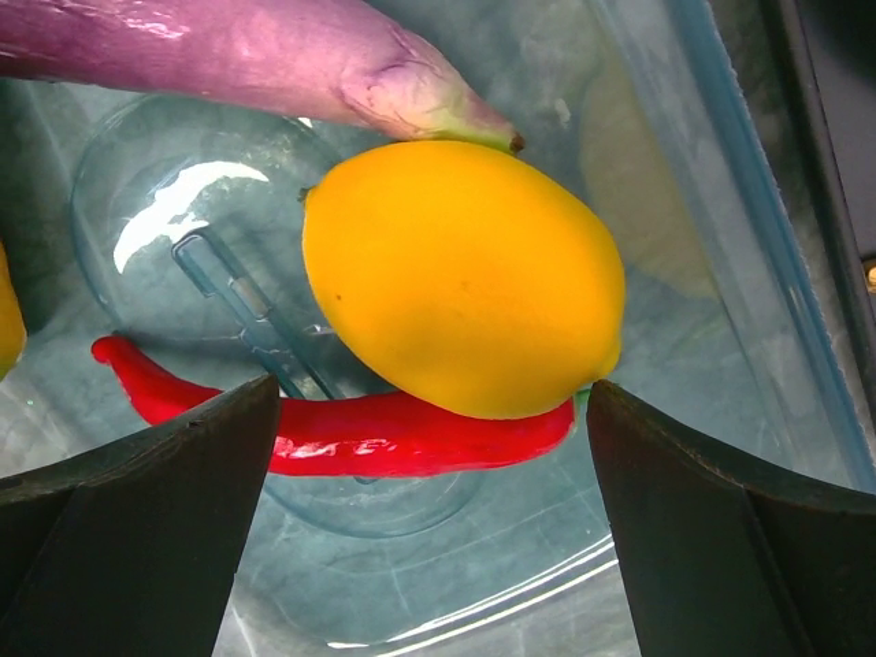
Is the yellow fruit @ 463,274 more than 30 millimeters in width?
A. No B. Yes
B
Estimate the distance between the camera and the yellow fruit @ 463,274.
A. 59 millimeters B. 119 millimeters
B
